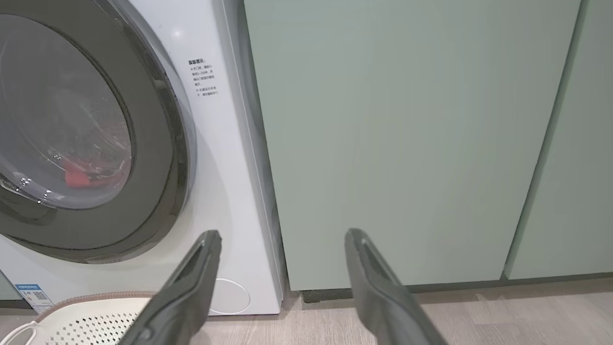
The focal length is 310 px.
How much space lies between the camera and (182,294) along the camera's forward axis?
75 mm

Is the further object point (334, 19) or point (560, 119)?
point (560, 119)

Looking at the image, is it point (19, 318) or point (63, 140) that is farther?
point (19, 318)

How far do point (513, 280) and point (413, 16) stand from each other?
1.868ft

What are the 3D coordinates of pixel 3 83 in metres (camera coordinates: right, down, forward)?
(-0.502, -0.152, 0.484)

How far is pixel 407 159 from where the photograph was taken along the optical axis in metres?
0.513

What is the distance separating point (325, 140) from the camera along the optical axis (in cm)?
49.6

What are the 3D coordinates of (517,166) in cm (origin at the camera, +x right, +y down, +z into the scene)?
(33.6, -0.9, 52.3)

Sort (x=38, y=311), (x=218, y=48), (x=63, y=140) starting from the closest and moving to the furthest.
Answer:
(x=218, y=48) < (x=63, y=140) < (x=38, y=311)

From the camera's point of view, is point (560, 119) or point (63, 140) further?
point (63, 140)

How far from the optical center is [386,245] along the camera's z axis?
0.588 metres

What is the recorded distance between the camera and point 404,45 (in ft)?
1.448

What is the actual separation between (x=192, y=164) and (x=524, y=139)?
20.24 inches

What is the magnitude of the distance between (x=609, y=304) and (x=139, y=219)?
3.172ft

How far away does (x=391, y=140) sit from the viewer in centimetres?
49.8

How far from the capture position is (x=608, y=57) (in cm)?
45.4

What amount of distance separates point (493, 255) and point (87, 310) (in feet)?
2.708

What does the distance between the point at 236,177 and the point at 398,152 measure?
10.25 inches

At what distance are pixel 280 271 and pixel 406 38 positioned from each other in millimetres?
487

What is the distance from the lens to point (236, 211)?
0.533 meters

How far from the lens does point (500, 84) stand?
46.7 centimetres

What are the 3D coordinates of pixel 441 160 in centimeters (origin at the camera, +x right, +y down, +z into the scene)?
(21.2, -1.7, 51.4)

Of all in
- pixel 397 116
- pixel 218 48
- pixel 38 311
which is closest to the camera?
pixel 218 48
